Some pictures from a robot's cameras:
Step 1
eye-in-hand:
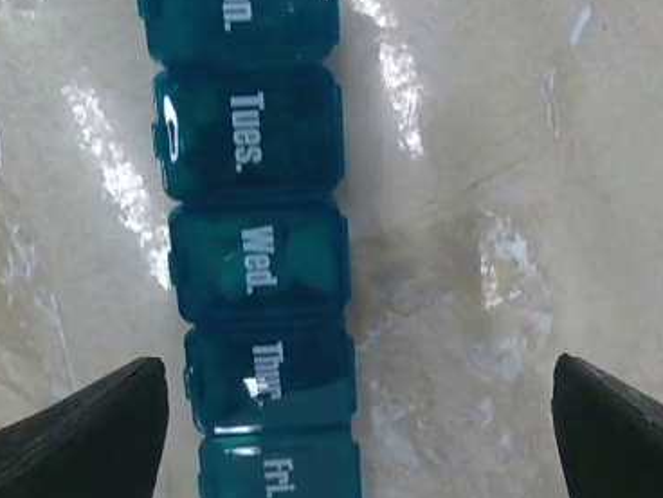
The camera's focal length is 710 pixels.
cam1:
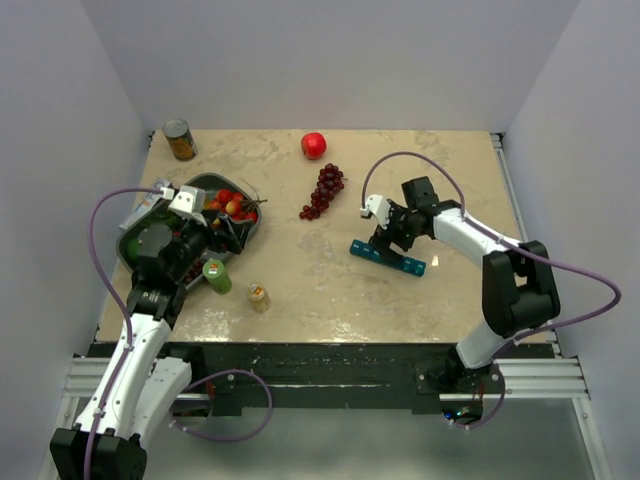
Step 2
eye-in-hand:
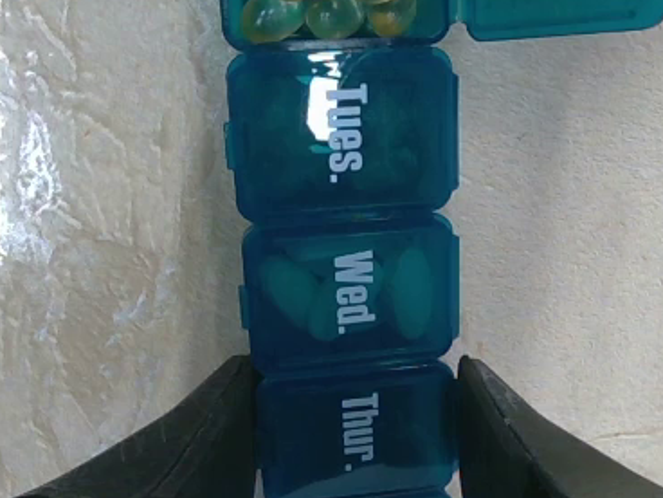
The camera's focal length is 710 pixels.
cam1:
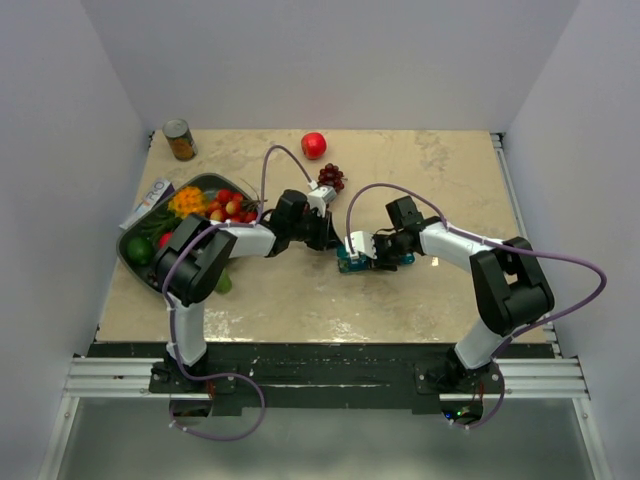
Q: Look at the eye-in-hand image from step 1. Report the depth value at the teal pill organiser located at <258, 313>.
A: About 16.5 cm.
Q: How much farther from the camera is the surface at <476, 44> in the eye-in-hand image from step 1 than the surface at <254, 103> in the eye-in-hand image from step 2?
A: 5.5 cm.
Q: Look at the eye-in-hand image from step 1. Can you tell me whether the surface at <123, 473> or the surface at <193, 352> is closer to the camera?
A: The surface at <123, 473>.
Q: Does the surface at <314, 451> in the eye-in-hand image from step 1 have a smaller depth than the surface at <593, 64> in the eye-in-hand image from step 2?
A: No.
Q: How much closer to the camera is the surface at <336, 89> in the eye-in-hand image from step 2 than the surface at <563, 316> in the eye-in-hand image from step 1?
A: 7.2 cm.
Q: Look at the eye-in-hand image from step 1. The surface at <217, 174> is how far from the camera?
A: About 15.7 cm.
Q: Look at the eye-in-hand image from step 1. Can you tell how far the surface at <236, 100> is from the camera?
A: About 15.3 cm.
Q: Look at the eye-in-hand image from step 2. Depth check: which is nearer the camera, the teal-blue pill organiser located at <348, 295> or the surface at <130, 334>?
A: The teal-blue pill organiser located at <348, 295>.
